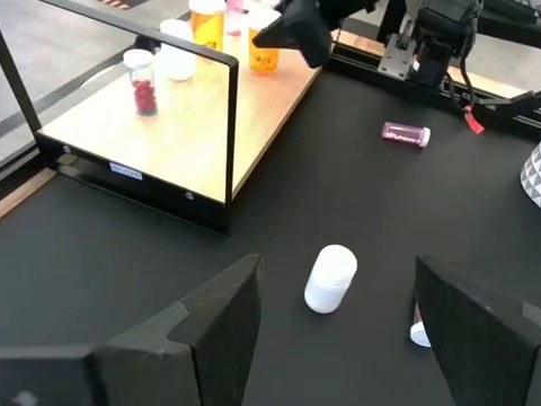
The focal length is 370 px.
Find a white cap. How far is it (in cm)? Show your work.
Location: (138, 56)
Edges: (124, 59), (152, 59)
Size in the image = 152 − 124 = 28 px
Physical size ≈ 2.5 cm
Distance = focal length × physical size / size in the image = 370 × 2.5 / 28 = 33.0 cm
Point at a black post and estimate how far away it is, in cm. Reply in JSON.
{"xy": [2, 54], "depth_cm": 29.1}
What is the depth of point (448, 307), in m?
0.085
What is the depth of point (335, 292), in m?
0.297
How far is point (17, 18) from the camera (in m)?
2.130
